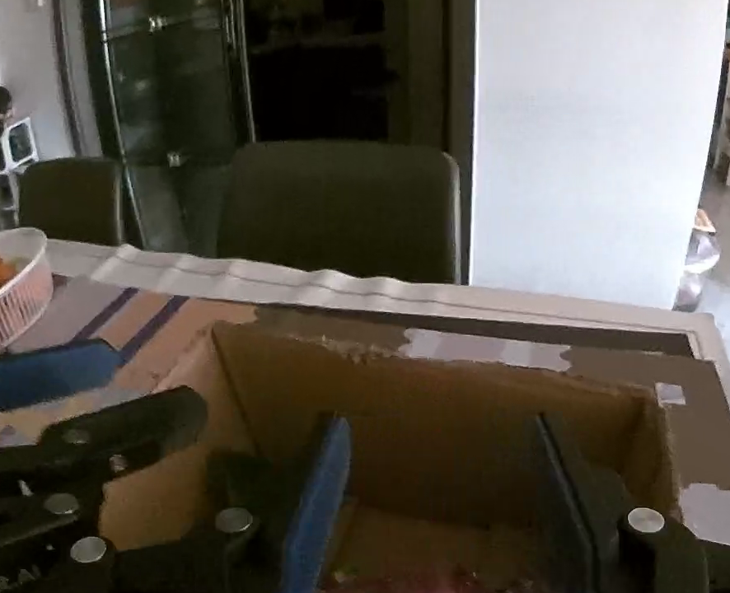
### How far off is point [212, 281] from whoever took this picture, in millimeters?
622

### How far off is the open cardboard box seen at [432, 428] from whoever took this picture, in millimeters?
254

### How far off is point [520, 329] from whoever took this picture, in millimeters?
498

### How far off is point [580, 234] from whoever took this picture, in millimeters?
1249

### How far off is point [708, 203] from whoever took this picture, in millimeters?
2454

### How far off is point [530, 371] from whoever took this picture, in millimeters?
220

